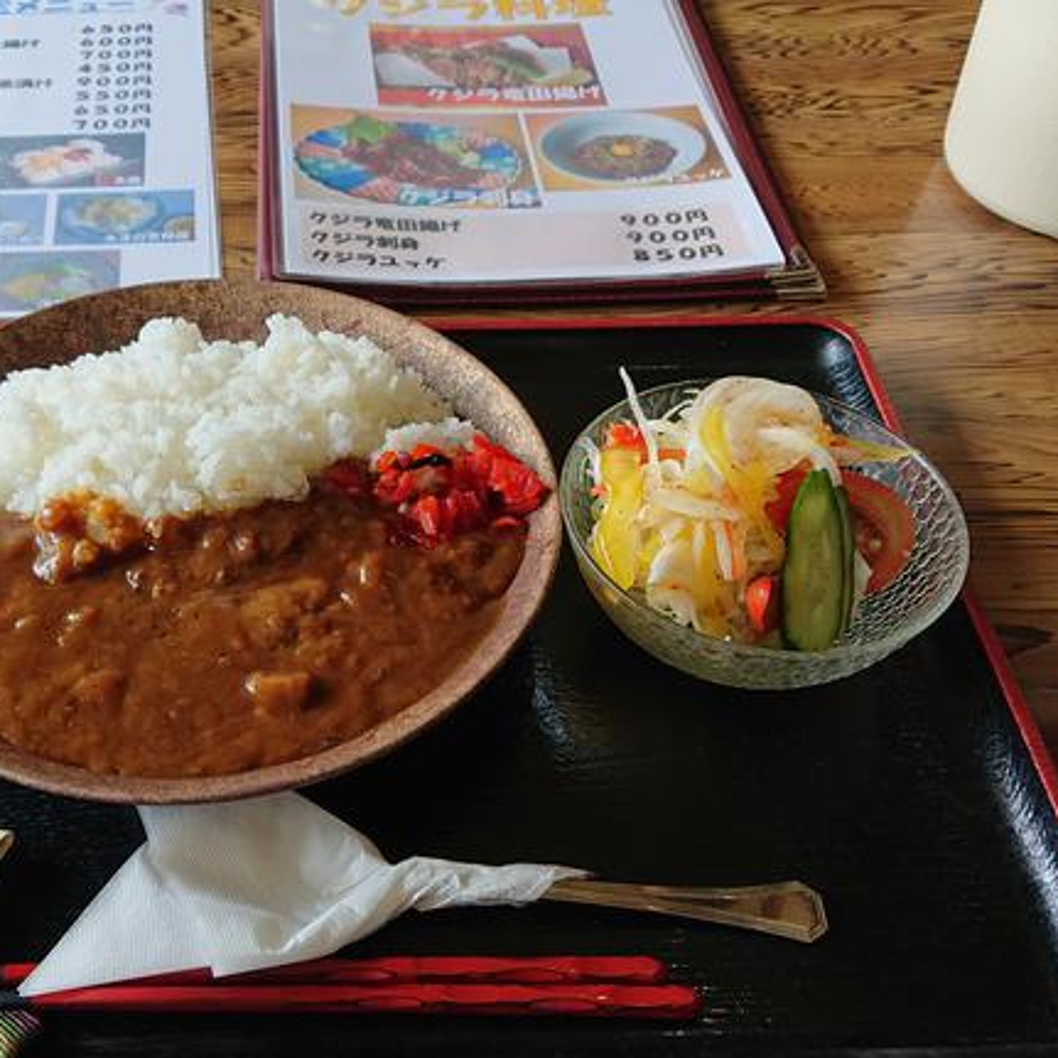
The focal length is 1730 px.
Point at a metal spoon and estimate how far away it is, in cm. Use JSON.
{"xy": [710, 904], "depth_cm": 44.8}
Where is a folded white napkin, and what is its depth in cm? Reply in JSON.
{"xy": [258, 892], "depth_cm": 44.8}
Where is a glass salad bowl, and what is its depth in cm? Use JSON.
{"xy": [774, 661], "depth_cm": 47.4}
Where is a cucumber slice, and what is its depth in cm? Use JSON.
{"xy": [818, 565], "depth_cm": 47.9}
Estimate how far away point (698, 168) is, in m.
0.704
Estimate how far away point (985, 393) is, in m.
0.612
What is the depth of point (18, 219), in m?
0.684
